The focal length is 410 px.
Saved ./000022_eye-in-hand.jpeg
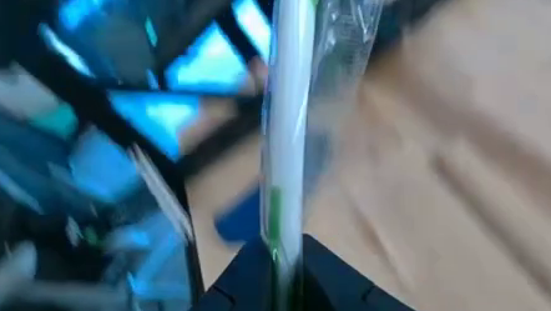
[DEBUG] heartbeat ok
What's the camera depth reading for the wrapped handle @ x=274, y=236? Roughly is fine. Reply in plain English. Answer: 96 mm, roughly.
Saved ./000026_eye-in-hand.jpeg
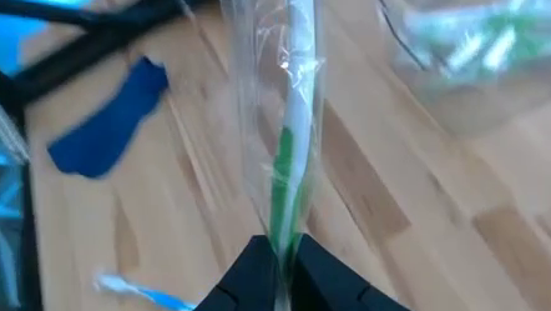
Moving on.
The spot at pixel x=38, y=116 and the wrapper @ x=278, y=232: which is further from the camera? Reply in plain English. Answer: The spot at pixel x=38, y=116, by depth.
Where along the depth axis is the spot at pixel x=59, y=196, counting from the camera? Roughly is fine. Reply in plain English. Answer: About 520 mm.
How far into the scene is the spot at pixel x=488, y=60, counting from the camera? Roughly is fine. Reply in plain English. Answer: Looks like 408 mm.
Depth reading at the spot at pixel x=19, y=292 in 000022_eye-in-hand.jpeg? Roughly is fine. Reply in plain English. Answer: Its depth is about 951 mm.
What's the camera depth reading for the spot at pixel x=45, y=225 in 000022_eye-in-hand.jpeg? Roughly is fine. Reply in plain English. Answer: The depth is 653 mm.
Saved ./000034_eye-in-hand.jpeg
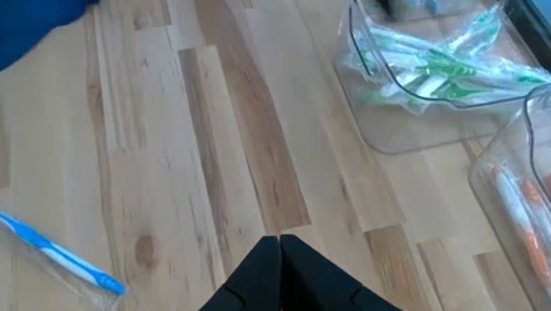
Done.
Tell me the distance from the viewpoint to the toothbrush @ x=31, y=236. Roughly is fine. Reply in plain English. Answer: Maybe 336 mm.
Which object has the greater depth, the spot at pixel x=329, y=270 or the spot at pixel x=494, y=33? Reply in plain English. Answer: The spot at pixel x=494, y=33, by depth.
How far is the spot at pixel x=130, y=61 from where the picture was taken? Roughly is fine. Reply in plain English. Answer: 445 mm or so.
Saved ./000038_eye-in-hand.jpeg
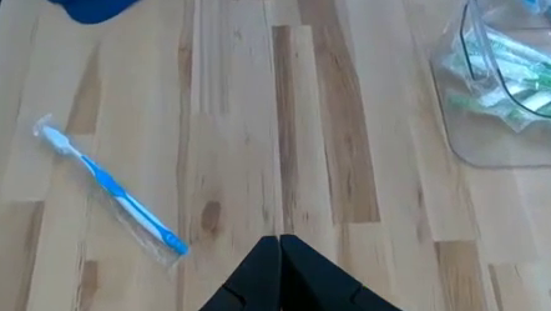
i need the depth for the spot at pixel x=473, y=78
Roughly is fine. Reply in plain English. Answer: Somewhere near 416 mm.
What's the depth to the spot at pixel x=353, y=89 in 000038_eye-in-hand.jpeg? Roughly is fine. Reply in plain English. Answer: About 431 mm.
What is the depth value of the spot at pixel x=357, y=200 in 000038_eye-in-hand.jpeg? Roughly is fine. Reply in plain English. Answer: Its depth is about 377 mm.
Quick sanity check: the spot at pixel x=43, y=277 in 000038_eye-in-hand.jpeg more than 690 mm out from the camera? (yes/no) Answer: no
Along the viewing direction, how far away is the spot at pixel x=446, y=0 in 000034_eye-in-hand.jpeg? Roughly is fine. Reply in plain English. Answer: Somewhere near 520 mm.
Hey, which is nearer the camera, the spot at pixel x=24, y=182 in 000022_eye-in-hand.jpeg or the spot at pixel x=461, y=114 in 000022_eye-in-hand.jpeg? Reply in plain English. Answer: The spot at pixel x=461, y=114 in 000022_eye-in-hand.jpeg is nearer.
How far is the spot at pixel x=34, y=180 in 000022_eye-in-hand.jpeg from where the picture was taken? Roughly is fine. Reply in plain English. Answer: Looks like 1153 mm.
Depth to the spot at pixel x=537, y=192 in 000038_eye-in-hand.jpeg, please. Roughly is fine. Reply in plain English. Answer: Looks like 392 mm.
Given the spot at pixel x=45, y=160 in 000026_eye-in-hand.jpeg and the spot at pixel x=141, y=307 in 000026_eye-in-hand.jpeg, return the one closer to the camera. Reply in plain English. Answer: Pretty sure it's the spot at pixel x=141, y=307 in 000026_eye-in-hand.jpeg.
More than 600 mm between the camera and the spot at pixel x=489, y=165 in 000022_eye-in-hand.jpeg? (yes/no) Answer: no
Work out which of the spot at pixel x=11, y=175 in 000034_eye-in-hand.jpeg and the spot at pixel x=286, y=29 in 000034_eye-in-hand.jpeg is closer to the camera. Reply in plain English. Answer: The spot at pixel x=11, y=175 in 000034_eye-in-hand.jpeg is in front.
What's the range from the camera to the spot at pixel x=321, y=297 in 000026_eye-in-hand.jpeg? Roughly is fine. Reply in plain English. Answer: It's about 68 mm away.
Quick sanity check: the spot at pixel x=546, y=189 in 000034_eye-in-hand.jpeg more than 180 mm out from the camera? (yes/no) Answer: yes
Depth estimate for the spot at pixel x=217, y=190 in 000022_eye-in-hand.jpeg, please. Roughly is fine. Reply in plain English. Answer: The spot at pixel x=217, y=190 in 000022_eye-in-hand.jpeg sits about 629 mm away.
